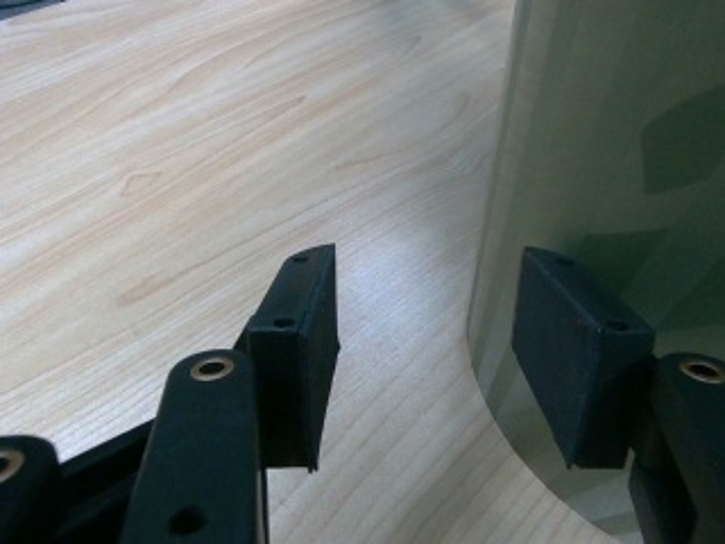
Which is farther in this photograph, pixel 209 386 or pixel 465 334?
pixel 465 334

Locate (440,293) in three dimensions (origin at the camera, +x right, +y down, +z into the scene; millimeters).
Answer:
(33, 9, 207)

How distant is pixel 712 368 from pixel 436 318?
0.133 meters

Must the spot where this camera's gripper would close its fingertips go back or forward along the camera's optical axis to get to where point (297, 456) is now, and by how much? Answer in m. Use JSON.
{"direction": "back", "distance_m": 0.031}

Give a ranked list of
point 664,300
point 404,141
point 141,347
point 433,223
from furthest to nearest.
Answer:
point 404,141
point 433,223
point 141,347
point 664,300

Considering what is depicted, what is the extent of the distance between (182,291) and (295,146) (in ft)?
0.324

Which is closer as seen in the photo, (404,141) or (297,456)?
(297,456)

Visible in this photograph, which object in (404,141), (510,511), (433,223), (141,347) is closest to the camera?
(510,511)

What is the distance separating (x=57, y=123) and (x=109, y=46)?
0.076 meters

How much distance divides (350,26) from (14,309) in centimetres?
25.7

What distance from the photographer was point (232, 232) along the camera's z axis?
226 millimetres

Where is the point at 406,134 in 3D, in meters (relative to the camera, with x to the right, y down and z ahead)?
(0.024, -0.074, 0.265)

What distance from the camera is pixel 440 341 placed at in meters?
0.194

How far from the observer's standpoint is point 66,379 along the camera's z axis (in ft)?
0.607

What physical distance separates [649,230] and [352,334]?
0.128 metres

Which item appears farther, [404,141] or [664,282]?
[404,141]

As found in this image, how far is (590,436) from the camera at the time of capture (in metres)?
0.076

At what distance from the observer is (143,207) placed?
0.234 metres

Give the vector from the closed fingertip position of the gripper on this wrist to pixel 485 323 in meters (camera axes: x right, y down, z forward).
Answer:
(0.028, 0.010, 0.052)

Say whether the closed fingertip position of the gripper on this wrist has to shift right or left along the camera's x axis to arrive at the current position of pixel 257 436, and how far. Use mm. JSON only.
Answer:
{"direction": "left", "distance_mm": 27}

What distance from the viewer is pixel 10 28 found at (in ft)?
1.056

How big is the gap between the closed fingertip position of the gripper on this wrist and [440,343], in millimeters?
84

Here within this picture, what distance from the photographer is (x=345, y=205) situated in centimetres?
23.5

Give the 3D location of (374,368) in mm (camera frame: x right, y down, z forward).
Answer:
(5, 37, 187)

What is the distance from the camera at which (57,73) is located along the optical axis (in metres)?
0.295

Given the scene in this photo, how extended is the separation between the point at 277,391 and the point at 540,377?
0.160ft

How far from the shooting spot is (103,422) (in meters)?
0.176
